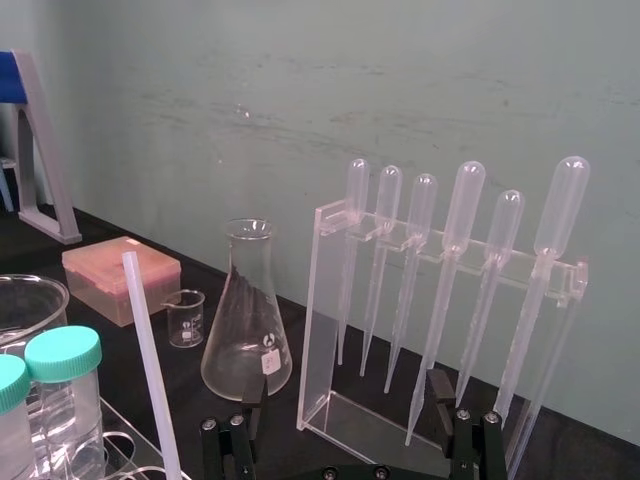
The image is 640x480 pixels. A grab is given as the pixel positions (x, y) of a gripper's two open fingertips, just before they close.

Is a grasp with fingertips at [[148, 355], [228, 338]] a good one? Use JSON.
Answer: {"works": false, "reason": "misses"}

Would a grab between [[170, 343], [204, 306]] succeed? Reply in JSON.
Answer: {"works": true}

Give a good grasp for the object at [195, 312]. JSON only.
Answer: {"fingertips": [[150, 338], [217, 310]]}

